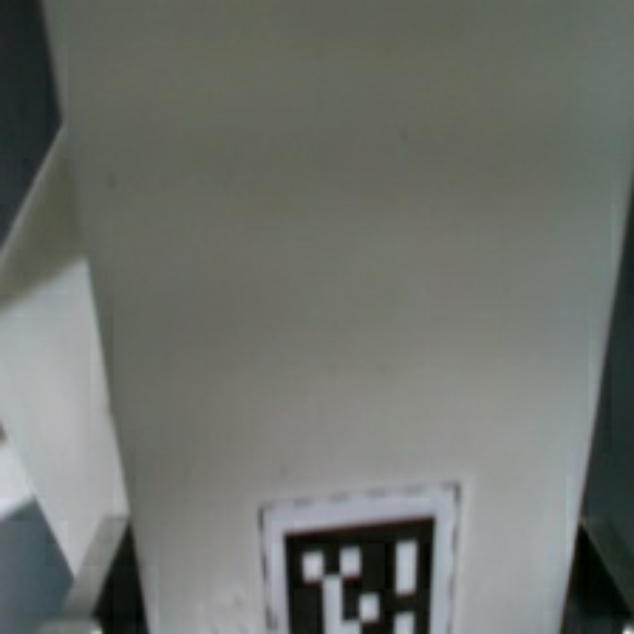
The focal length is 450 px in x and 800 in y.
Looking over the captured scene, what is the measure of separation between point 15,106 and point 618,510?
42.3cm

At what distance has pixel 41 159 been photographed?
0.664 ft

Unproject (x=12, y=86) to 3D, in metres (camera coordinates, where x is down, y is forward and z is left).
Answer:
(-0.054, 0.192, 0.132)

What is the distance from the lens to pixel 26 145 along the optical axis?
199mm

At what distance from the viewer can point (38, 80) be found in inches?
7.60

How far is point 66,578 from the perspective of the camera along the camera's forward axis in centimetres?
26.6

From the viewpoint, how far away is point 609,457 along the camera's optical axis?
333 mm

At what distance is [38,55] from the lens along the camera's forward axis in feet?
0.624

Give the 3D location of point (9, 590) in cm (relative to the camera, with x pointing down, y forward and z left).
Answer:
(9.1, 26.0, 18.2)

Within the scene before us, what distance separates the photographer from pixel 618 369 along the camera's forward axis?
0.309 m

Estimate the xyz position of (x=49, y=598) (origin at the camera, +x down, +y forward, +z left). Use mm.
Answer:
(97, 268, 163)

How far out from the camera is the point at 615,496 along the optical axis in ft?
1.138

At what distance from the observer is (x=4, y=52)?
0.615 ft
